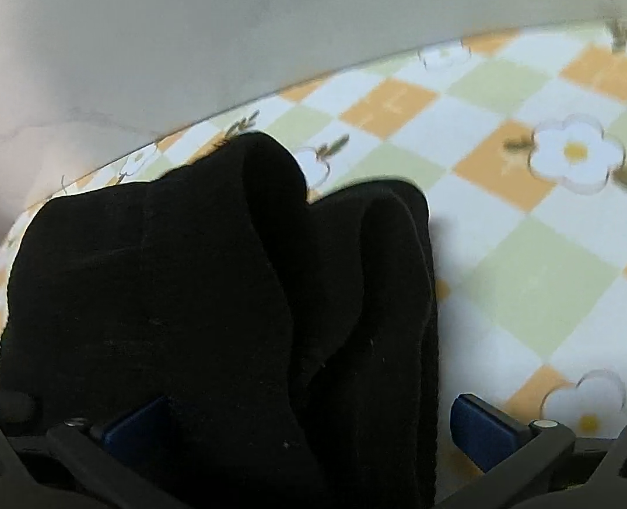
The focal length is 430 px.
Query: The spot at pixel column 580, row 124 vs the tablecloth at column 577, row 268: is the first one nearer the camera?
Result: No
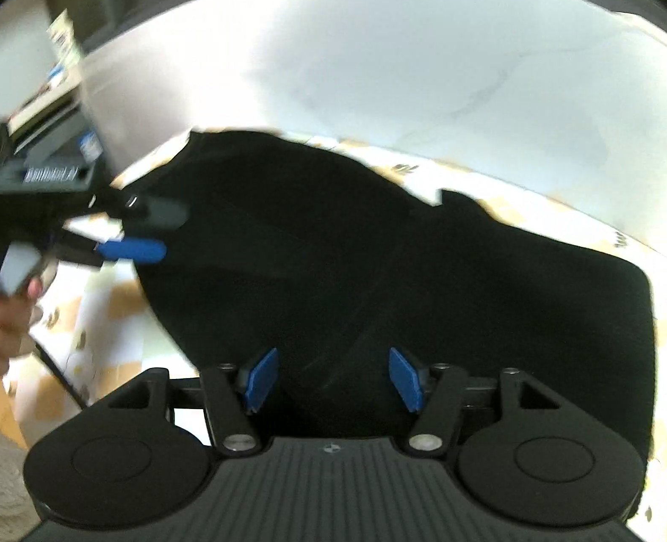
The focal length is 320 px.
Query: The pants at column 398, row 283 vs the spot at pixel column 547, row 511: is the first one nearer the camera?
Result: No
